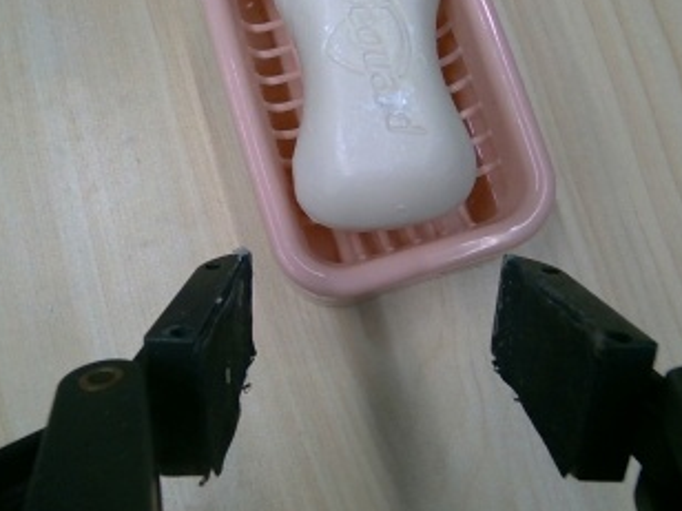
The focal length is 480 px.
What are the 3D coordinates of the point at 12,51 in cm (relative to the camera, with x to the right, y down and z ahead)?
(-12.3, -7.6, 17.5)

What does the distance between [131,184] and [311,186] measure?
0.254 ft

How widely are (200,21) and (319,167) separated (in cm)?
9.4

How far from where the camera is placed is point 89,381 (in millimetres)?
64

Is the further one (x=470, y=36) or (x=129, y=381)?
(x=470, y=36)

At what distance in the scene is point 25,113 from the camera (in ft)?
0.56

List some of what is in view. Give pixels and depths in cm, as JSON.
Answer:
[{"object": "soap", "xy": [379, 109], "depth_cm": 12.4}, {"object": "dish", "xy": [525, 153], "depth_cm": 14.2}]

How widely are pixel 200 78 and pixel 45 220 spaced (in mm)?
75

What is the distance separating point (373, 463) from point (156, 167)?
0.416 feet

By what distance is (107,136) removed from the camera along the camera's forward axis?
0.562ft

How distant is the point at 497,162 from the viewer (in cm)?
15.2

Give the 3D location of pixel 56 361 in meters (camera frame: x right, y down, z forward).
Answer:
(-0.097, 0.036, 0.161)

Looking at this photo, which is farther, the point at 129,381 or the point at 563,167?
the point at 563,167

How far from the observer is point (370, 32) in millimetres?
127

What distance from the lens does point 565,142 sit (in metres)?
0.17

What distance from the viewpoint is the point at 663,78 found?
178mm

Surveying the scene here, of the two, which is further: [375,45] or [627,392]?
[375,45]

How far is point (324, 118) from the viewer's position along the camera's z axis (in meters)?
0.13
